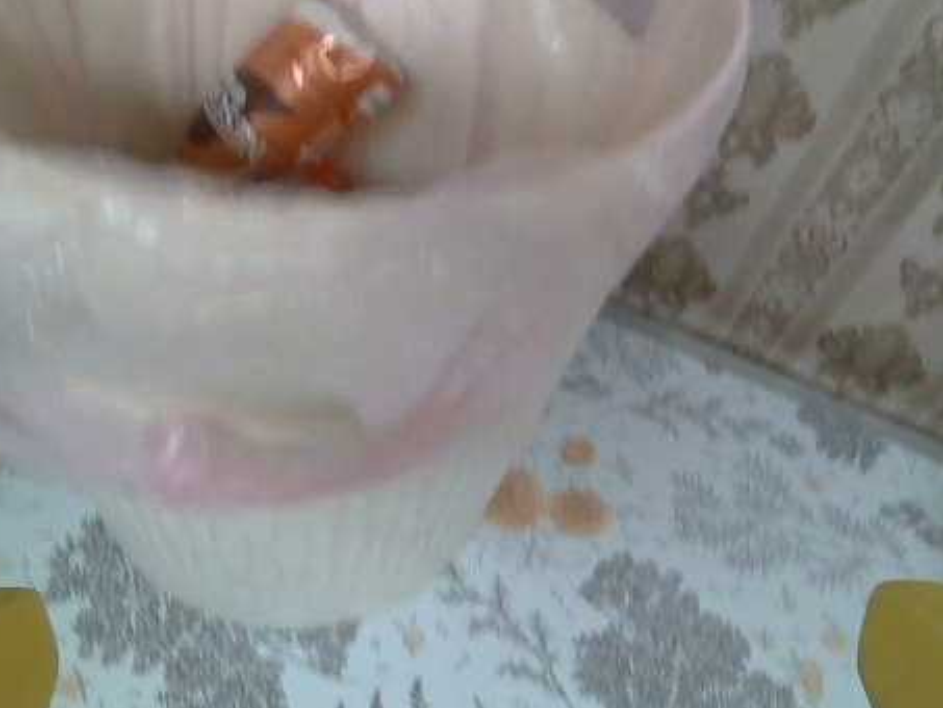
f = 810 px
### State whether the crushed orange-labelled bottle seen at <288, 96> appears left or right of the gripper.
Left!

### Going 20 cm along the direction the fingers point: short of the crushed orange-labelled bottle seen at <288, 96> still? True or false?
true

